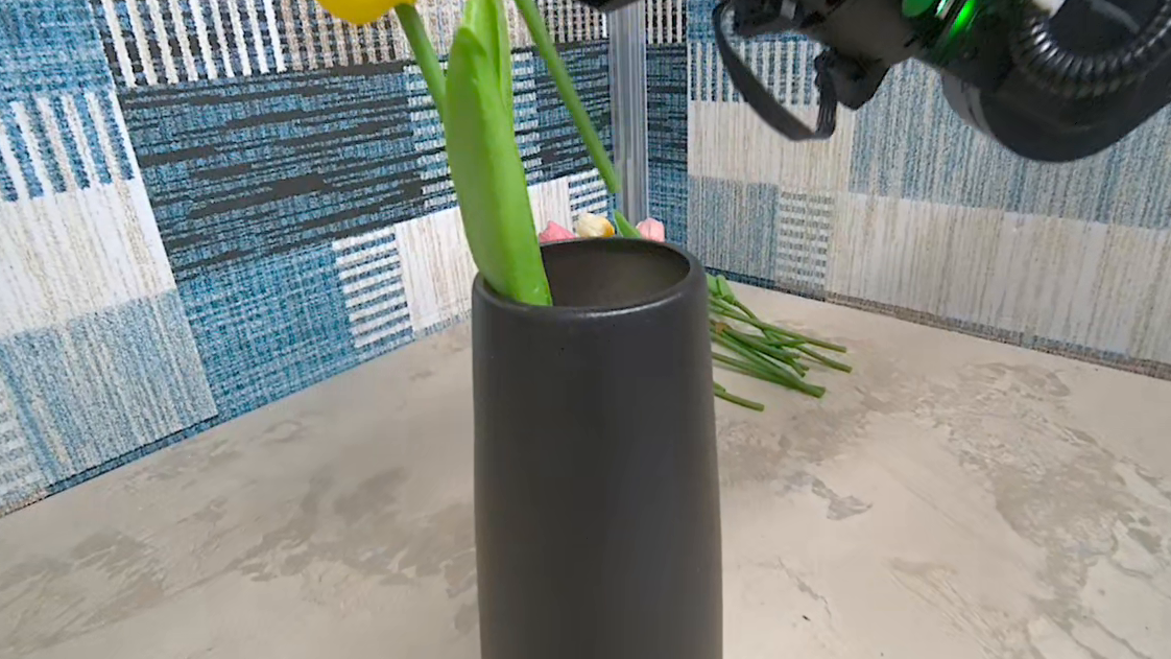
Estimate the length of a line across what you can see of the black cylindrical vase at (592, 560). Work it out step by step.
Actual span ≈ 8.0 cm
Opposite edges: (477, 565), (721, 555)
Apparent span = √((721 − 477)² + (565 − 555)²) = 244 px
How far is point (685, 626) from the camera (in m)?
0.230
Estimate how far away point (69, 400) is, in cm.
54.6
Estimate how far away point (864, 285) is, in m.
0.797
